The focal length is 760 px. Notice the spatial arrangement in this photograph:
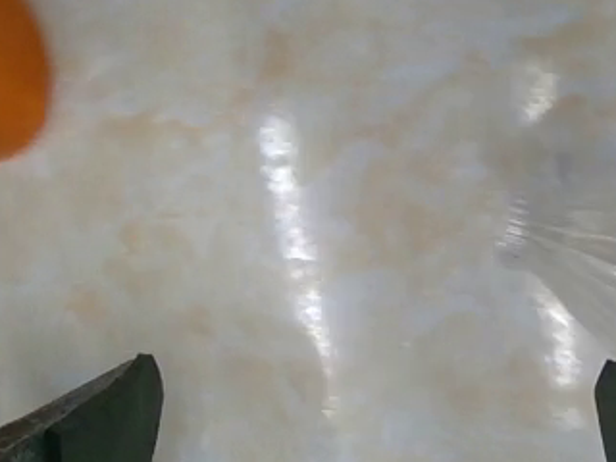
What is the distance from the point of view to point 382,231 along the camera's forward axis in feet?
0.96

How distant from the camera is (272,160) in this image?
12.08 inches

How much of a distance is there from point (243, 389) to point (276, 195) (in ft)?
0.31

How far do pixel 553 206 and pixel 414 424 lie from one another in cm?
10.9

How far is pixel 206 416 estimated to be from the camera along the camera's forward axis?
0.36 m

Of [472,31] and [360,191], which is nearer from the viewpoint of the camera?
[472,31]

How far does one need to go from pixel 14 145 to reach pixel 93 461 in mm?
270

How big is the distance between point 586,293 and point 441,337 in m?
0.06

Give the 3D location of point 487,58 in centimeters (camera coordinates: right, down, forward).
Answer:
(6.2, -5.9, 25.7)

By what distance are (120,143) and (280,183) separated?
0.260ft

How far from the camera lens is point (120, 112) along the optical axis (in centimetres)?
33.6

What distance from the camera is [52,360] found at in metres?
0.40

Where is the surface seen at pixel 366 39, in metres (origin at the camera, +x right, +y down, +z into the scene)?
(0.022, -0.069, 0.276)

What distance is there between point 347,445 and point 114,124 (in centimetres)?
17.1

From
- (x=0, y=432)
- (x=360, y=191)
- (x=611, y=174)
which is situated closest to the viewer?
(x=0, y=432)

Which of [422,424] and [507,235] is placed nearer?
[507,235]

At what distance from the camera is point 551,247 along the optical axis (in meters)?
0.26

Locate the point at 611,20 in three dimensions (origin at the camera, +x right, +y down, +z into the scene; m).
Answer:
(0.097, -0.068, 0.235)

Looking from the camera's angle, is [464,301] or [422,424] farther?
[422,424]

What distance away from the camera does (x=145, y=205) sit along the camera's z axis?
342 millimetres

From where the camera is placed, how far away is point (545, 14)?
24.4 centimetres

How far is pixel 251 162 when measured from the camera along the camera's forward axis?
31.2 cm

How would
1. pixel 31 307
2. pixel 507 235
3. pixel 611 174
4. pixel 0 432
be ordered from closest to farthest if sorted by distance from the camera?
pixel 0 432 < pixel 611 174 < pixel 507 235 < pixel 31 307
